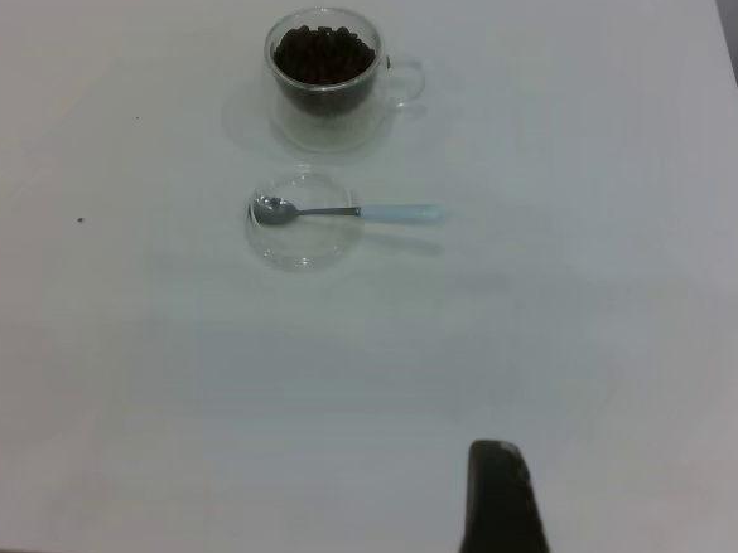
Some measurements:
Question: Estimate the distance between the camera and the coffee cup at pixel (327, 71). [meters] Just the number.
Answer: 0.577

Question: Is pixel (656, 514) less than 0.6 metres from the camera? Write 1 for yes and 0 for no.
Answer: 1

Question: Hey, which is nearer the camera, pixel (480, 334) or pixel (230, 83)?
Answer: pixel (480, 334)

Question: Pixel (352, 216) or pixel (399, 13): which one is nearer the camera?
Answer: pixel (352, 216)

